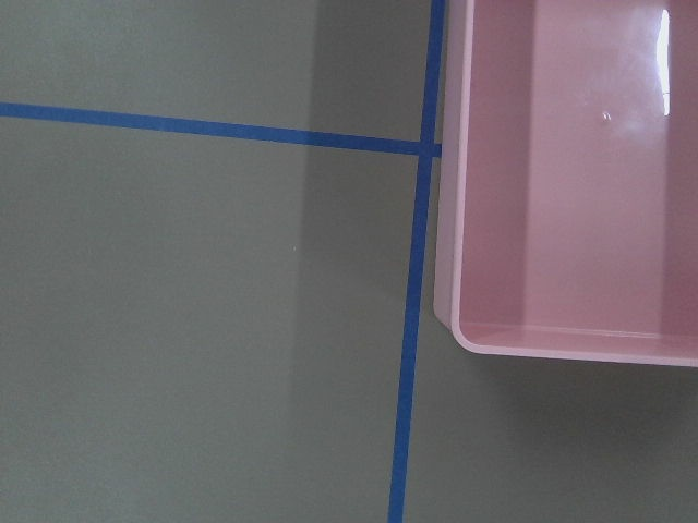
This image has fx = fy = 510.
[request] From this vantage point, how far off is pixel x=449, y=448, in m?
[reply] roughly 0.346 metres
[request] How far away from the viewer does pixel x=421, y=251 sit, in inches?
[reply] roughly 13.9 inches
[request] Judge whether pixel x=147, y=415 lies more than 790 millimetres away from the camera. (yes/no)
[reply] no
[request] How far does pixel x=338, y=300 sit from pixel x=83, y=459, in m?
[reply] roughly 0.202 metres
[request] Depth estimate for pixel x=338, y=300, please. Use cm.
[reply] roughly 34.9 centimetres
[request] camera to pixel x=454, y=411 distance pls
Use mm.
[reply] roughly 347 millimetres
